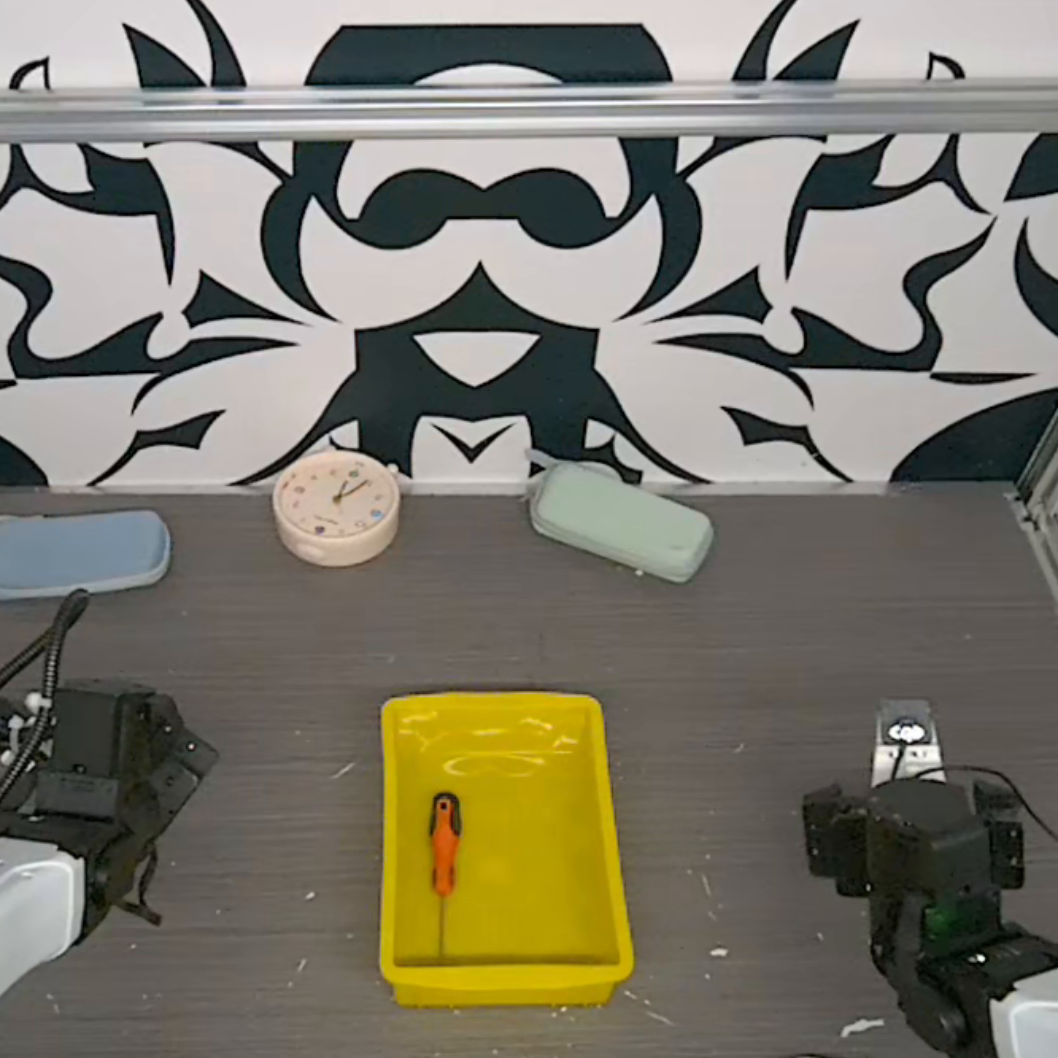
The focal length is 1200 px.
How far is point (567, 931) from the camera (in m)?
0.933
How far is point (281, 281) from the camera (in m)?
1.101
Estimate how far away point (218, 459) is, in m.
1.247
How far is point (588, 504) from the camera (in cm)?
120.5
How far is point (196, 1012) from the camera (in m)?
0.900
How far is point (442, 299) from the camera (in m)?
1.119
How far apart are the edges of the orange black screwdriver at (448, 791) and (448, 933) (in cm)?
11.1
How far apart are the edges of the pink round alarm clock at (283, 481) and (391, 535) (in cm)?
12.9
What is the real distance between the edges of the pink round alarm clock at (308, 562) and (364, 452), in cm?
13.6
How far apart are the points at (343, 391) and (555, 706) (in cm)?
40.5
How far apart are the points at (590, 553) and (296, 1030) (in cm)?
53.1
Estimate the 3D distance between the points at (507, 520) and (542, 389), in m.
0.133
